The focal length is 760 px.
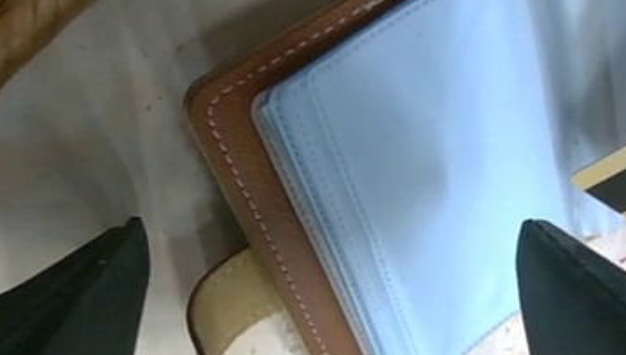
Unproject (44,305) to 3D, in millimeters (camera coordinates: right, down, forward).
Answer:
(-35, 17, 100)

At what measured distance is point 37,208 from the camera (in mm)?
143

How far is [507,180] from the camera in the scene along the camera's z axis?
0.173m

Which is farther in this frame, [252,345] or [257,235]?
[252,345]

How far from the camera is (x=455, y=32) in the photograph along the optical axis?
149 mm

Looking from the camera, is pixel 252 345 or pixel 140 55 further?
pixel 252 345

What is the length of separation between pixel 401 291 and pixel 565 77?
0.200ft

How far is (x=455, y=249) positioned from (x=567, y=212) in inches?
1.36

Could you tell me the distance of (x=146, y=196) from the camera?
5.96 inches

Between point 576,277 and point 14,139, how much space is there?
0.319 ft

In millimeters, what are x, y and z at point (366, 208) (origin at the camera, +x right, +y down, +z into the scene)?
(11, 6, 158)

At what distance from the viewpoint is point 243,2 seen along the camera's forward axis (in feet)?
0.459

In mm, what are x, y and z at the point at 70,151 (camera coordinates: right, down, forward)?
(-45, -5, 140)

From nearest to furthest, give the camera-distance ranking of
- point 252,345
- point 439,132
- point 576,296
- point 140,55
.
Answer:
point 576,296 → point 140,55 → point 439,132 → point 252,345

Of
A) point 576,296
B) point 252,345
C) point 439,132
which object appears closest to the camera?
point 576,296

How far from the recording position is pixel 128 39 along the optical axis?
13.5cm

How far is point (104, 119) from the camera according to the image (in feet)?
0.459

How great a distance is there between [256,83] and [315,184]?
24 mm

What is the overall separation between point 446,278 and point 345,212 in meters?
0.037

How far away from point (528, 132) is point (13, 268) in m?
0.112

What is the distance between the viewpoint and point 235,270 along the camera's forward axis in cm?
16.8

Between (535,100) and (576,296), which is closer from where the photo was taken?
(576,296)

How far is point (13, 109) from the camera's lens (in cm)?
13.2
